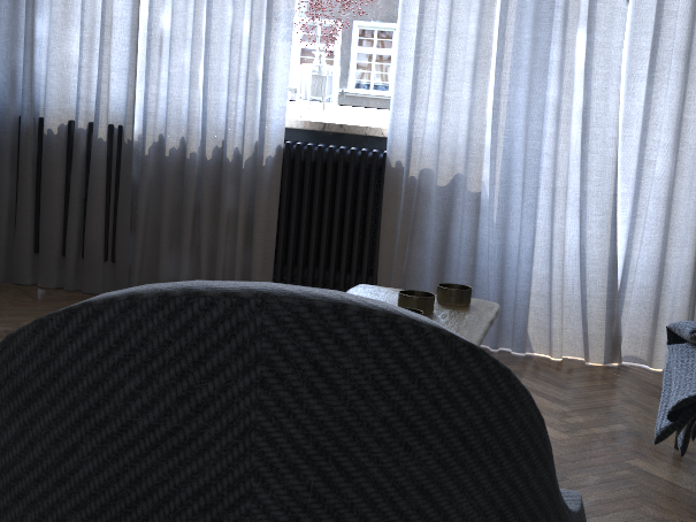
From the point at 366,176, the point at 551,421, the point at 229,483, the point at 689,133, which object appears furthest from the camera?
the point at 366,176

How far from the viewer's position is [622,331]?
3.97m

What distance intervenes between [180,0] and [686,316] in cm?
240

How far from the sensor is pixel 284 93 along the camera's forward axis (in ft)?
13.8

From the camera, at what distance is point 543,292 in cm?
401

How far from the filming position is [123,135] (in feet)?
14.4

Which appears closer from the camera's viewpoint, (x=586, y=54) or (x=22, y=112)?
(x=586, y=54)

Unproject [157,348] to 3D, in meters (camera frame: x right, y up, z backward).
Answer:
(-0.12, -0.05, -0.64)

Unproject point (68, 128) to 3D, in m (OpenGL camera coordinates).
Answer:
(-1.20, 0.57, -4.44)

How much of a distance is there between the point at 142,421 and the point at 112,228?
393cm

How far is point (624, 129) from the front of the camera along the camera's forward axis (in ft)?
12.8

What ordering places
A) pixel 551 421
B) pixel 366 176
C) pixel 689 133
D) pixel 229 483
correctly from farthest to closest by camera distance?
1. pixel 366 176
2. pixel 689 133
3. pixel 551 421
4. pixel 229 483

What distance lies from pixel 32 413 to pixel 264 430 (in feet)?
0.53

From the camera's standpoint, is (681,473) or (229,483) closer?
(229,483)

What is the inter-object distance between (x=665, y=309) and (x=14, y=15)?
9.75ft

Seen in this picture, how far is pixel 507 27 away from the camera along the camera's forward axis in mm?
3901

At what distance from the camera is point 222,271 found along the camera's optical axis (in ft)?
14.1

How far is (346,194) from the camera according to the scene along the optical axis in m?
4.21

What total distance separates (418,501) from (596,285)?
11.0 feet

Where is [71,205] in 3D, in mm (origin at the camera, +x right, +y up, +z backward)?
(-1192, 241, -4458)

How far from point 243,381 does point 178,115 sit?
3766mm

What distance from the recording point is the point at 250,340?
630 mm

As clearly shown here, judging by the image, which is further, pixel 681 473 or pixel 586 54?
pixel 586 54
